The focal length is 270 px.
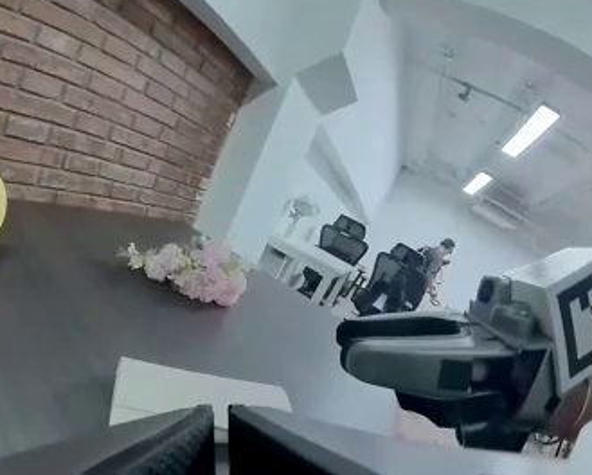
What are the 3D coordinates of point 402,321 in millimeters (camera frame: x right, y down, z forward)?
(85, 62, 210)

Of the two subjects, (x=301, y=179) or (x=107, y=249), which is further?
(x=301, y=179)

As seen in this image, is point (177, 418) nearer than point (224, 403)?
Yes

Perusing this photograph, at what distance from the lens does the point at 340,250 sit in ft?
9.353

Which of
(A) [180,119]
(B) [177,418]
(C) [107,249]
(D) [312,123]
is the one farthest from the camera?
(D) [312,123]

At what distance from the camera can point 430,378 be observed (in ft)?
0.494

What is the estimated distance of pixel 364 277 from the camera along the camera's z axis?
313.0 cm

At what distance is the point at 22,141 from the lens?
1.460 ft

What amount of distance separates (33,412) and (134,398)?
0.076 metres

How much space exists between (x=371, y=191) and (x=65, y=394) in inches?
154.76

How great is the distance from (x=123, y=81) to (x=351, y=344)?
88.0cm

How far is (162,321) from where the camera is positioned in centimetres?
30.2

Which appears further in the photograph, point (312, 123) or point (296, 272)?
point (296, 272)

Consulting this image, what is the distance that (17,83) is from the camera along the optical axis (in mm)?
385

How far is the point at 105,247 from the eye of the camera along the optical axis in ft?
1.342

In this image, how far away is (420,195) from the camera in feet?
16.338

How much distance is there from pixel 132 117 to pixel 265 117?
0.554 meters

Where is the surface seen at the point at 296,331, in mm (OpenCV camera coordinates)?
(5, 173, 489)

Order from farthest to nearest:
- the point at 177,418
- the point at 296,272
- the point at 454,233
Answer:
1. the point at 454,233
2. the point at 296,272
3. the point at 177,418

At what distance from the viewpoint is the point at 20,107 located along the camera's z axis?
0.412 m

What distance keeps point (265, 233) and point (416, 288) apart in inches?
74.71

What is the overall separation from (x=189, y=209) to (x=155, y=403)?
1.067 meters

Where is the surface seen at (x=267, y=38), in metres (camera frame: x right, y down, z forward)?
(-0.067, -0.749, 0.936)
